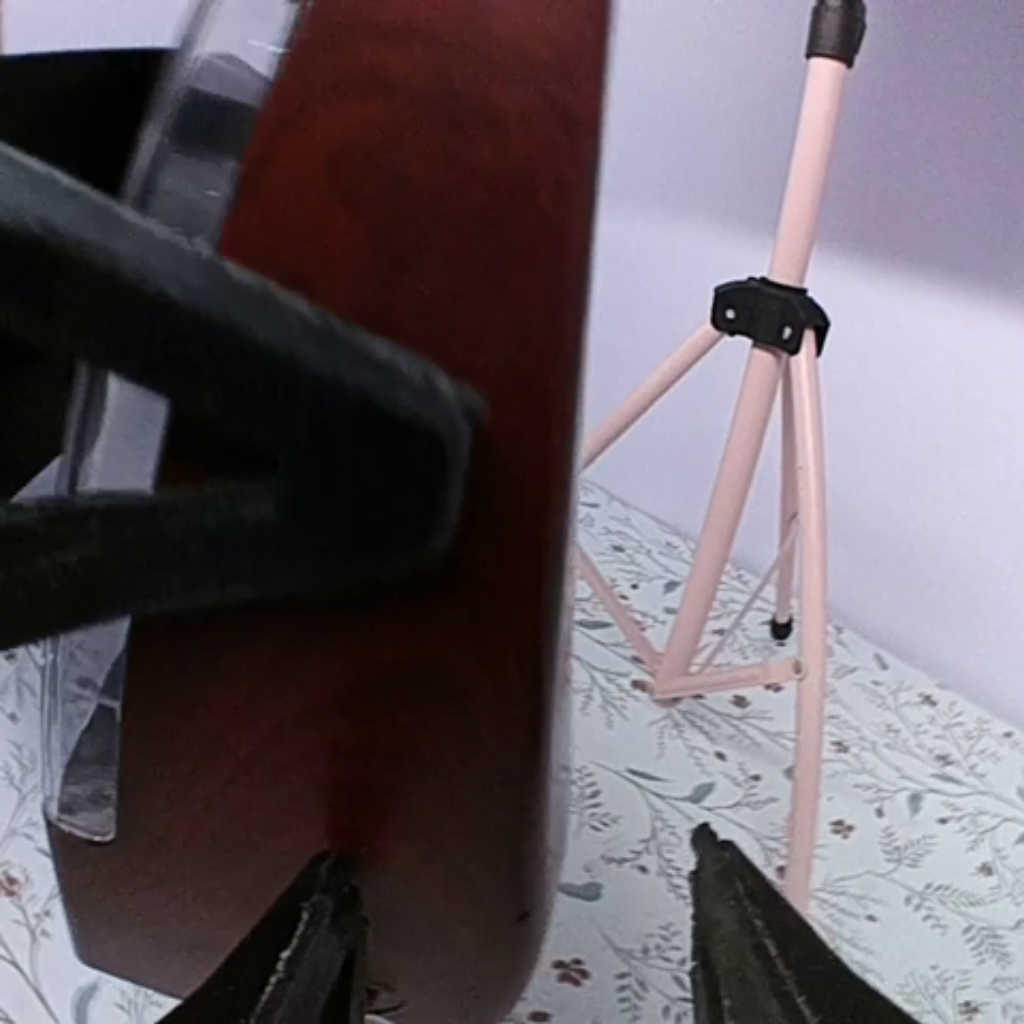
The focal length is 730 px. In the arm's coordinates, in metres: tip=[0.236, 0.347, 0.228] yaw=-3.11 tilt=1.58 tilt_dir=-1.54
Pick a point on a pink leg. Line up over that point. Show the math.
Pink leg: pixel (803, 368)
Going straight down, the gripper lands at: (524, 879)
Offset right in the image ≈ 0.130 m
Offset up in the image ≈ 0.245 m
Image right, in the arm's axes = (cos(yaw), sin(yaw)) = (cos(-3.11), sin(-3.11)) = (-1.000, -0.032)
Image up, in the arm's axes = (-sin(yaw), cos(yaw)) = (0.032, -1.000)
Move = offset right · image right + offset up · image up = 0.130 · (-1.000, -0.032) + 0.245 · (0.032, -1.000) = (-0.122, -0.249) m
Target = tip + move = (0.236, 0.347) + (-0.122, -0.249) = (0.114, 0.098) m
Length of the move = √((-0.122)² + (-0.249)²) = 0.277 m
Lined up before moving (within 0.02 m)? 0.277 ≥ 0.02, so no
